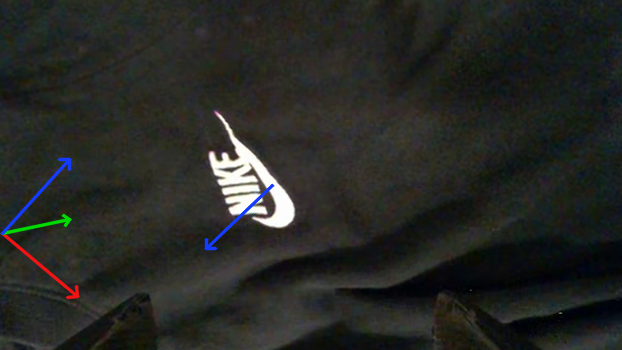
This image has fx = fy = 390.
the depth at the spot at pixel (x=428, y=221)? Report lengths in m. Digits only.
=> 0.156
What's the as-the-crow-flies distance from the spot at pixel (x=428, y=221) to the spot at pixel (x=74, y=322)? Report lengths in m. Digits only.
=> 0.151
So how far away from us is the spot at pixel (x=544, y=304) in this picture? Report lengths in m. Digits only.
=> 0.155
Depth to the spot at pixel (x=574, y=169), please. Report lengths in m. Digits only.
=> 0.153
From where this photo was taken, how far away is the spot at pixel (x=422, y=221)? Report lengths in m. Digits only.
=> 0.156
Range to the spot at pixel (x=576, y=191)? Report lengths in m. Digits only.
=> 0.153
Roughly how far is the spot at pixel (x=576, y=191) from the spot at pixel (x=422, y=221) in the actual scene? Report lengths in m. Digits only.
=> 0.060
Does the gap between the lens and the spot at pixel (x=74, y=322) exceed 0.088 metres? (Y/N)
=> Y
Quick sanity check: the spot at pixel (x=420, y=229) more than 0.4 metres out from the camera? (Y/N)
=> N
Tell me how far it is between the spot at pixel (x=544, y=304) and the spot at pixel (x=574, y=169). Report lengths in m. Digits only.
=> 0.054
